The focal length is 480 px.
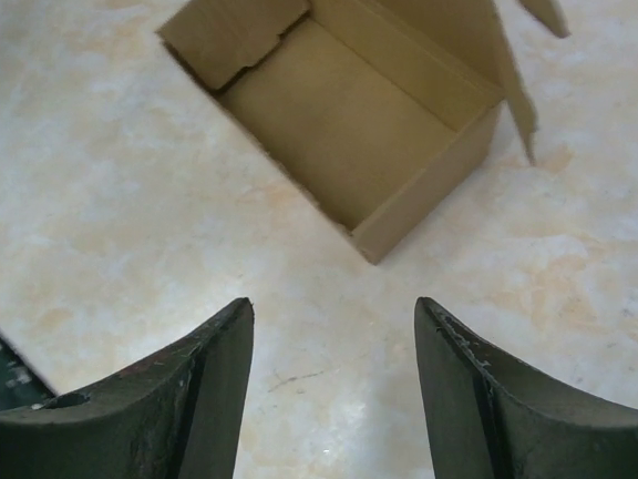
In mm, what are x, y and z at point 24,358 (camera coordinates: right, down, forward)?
(-187, 76, 313)

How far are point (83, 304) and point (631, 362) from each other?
1.033ft

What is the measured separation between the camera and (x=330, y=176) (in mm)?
291

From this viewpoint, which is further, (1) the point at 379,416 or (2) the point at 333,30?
(2) the point at 333,30

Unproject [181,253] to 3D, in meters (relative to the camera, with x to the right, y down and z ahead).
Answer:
(-0.086, 0.009, 0.304)

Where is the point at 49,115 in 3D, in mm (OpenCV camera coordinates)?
(-203, -93, 372)

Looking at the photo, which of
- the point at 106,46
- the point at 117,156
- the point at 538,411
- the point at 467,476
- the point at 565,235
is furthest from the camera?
the point at 106,46

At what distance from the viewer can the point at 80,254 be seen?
1.070 ft

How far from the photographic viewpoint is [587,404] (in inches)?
2.78

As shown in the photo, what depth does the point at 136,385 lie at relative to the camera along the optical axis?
0.083 metres

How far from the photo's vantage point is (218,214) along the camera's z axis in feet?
1.001

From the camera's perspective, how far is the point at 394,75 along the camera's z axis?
0.949 feet

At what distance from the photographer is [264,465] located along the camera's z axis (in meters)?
0.253

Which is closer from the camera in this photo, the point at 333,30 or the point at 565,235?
the point at 565,235

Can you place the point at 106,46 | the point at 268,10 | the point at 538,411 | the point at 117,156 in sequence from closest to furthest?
the point at 538,411 → the point at 268,10 → the point at 117,156 → the point at 106,46

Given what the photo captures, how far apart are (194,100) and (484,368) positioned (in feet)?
0.987

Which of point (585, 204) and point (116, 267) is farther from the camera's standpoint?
point (116, 267)

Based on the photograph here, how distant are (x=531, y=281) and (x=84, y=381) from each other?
0.872 feet

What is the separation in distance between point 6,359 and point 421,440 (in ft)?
0.871

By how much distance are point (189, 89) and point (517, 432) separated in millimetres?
330

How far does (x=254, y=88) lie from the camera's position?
1.068 feet

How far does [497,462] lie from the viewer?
7.0cm

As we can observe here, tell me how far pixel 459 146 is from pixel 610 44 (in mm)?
129
